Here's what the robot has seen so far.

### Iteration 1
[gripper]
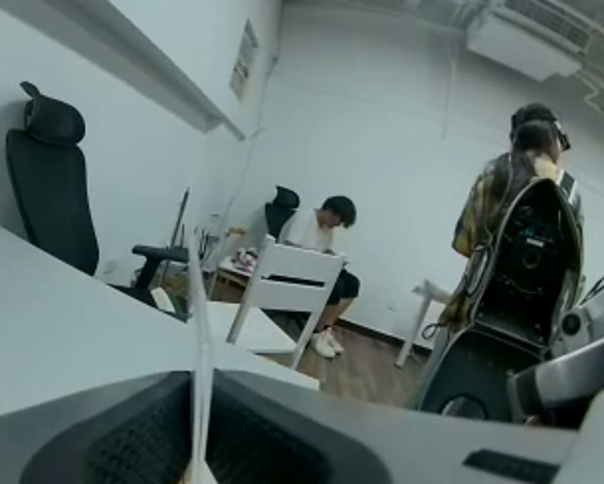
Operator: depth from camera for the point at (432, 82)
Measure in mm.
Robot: ~2470 mm

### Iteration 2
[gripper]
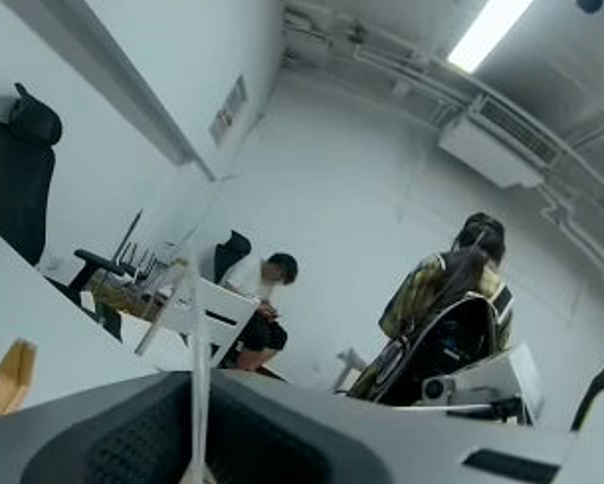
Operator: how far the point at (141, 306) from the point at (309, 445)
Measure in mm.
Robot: ~2088 mm
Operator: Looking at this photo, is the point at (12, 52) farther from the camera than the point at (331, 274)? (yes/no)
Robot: no

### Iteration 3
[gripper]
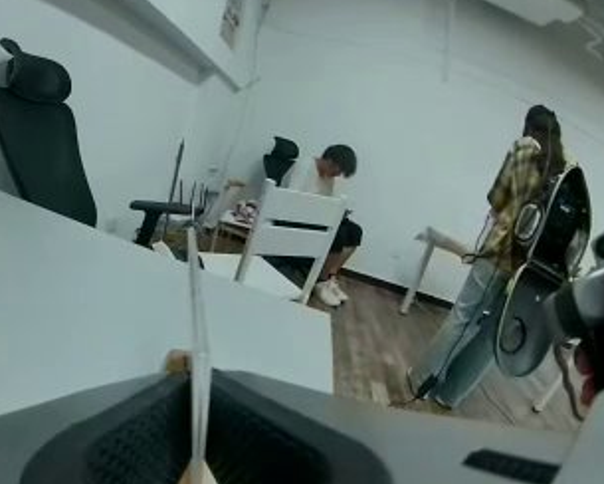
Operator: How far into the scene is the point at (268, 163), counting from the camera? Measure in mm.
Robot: ~2224 mm
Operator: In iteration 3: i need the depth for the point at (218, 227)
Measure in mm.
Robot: ~1871 mm
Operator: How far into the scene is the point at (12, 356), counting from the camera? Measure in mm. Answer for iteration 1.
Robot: ~191 mm
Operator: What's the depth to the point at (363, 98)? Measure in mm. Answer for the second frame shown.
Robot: ~2840 mm
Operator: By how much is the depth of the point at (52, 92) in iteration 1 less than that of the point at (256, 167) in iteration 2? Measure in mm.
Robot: 2039 mm
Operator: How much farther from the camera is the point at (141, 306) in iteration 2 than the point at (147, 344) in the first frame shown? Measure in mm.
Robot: 1488 mm
